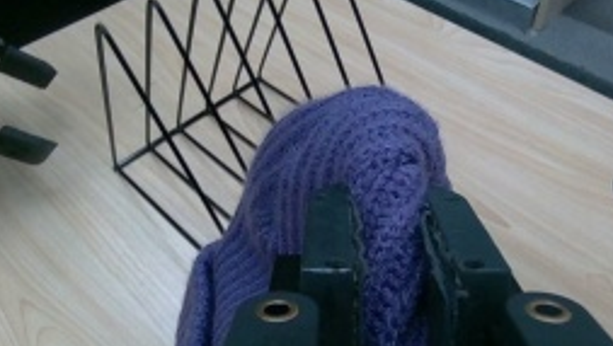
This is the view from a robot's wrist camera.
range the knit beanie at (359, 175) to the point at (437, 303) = 0.042 metres
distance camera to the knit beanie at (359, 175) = 0.118 metres
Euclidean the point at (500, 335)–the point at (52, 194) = 0.426 metres
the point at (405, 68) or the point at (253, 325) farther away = the point at (405, 68)
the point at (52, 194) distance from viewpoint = 0.429 metres
